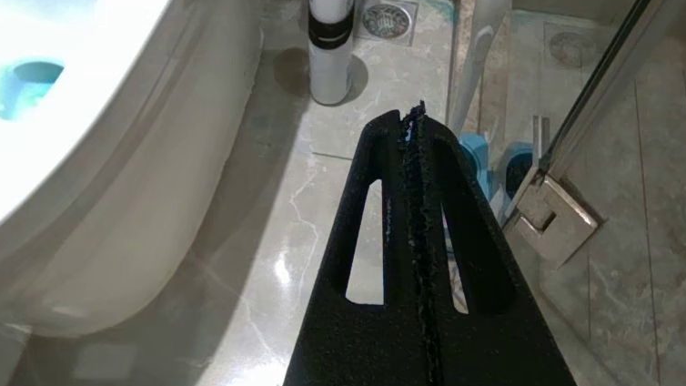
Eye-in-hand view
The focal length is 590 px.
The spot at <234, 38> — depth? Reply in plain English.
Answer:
From the viewpoint of this photo, the spot at <234, 38> is 789 mm away.
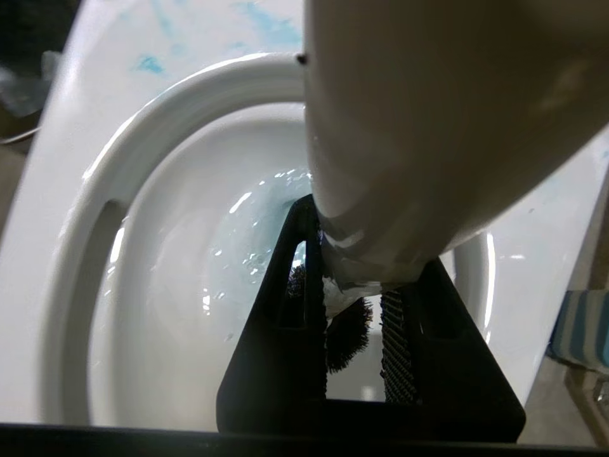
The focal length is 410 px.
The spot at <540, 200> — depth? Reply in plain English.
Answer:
From the viewpoint of this photo, the spot at <540, 200> is 274 mm away.
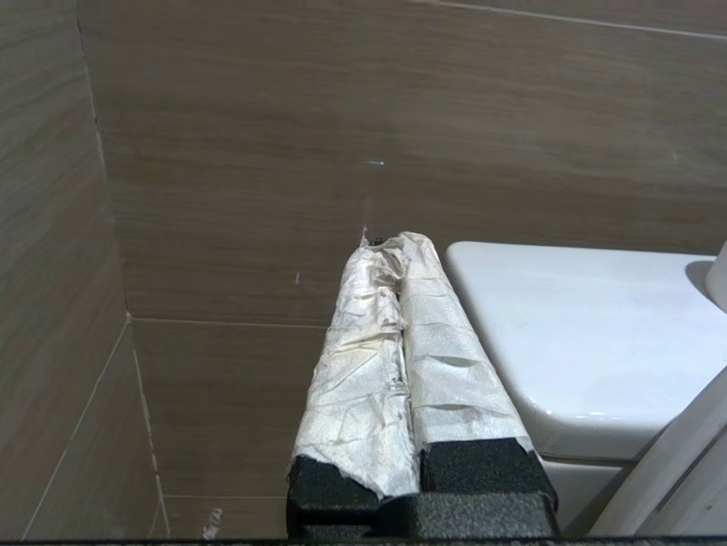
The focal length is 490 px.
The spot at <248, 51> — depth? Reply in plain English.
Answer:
From the viewpoint of this photo, the spot at <248, 51> is 377 mm away.
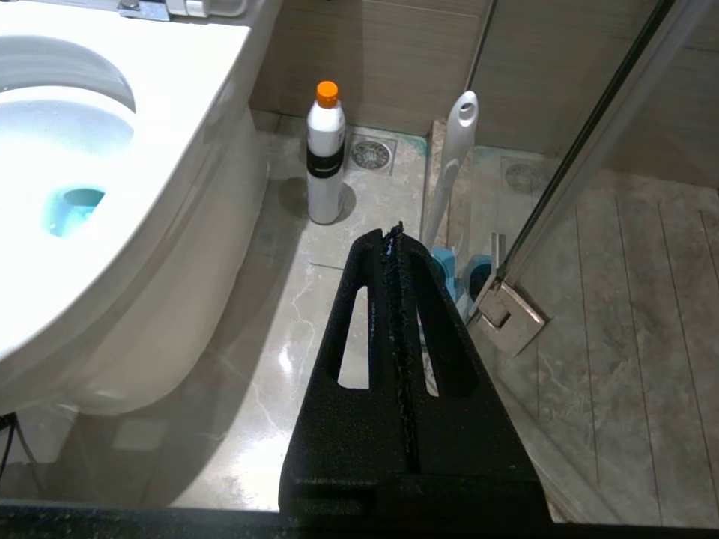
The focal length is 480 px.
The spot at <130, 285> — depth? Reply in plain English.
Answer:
From the viewpoint of this photo, the spot at <130, 285> is 407 mm away.
